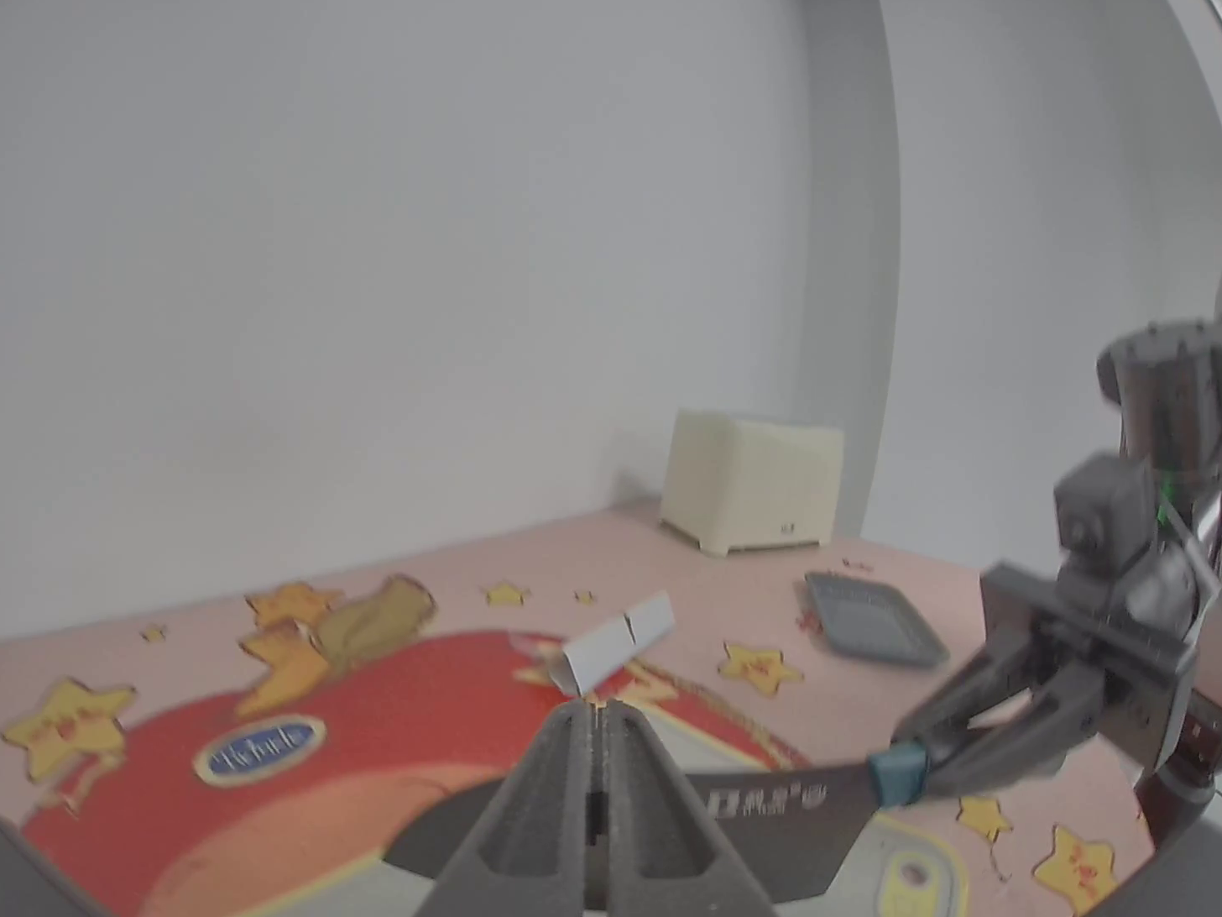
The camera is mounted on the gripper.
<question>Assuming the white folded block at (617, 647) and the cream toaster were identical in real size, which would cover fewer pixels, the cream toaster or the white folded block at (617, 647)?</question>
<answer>The cream toaster</answer>
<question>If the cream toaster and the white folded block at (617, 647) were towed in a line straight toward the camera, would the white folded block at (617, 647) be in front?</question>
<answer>Yes</answer>
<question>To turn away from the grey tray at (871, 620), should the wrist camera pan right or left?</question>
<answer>Left</answer>
